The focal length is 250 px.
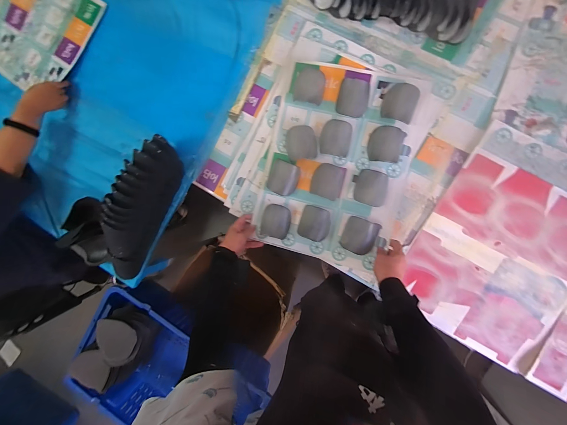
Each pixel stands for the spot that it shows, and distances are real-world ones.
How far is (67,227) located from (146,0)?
0.776 metres

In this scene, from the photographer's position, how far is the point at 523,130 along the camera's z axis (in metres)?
0.650

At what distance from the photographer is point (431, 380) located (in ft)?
1.408

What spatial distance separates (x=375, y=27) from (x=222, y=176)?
0.611 metres

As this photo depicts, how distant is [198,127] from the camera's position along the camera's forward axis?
0.792m

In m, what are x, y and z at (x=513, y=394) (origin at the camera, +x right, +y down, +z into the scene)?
(1.092, 0.865, 1.202)

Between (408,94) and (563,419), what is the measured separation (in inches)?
56.49

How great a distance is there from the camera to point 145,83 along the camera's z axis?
0.806 metres

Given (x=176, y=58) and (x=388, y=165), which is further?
(x=176, y=58)

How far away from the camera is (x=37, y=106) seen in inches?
31.66

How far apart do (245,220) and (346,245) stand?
30.0cm

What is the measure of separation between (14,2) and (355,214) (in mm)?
1393

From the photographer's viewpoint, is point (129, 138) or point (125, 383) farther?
point (125, 383)

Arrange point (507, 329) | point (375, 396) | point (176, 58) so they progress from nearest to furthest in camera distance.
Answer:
point (375, 396) → point (507, 329) → point (176, 58)

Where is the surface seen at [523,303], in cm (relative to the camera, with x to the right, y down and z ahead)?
(64.1, 24.4, 67.3)

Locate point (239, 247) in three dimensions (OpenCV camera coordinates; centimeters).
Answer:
(-12.2, 9.8, 70.1)

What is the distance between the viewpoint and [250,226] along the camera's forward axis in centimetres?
75.4

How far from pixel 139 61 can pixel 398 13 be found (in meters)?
0.770

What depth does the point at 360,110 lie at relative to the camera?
69.5 cm

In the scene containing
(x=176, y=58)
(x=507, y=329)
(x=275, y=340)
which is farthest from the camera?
(x=275, y=340)

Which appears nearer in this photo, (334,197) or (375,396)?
(375,396)

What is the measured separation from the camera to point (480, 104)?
65.9 cm

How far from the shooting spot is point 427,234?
69.3 cm
